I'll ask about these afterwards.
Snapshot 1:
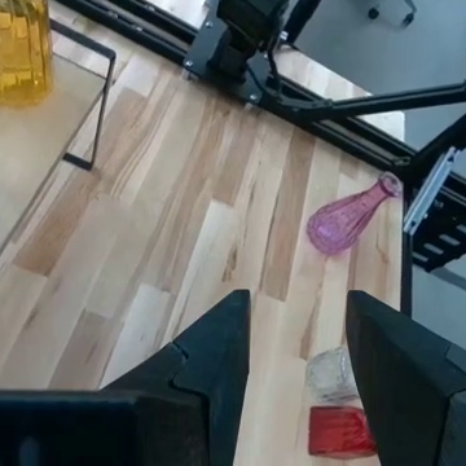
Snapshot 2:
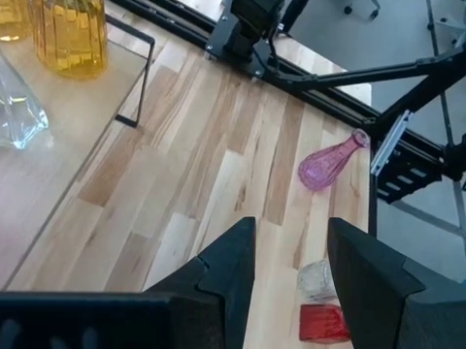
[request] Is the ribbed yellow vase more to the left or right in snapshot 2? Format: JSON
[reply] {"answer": "left"}
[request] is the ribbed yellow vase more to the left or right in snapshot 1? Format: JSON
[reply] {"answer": "left"}
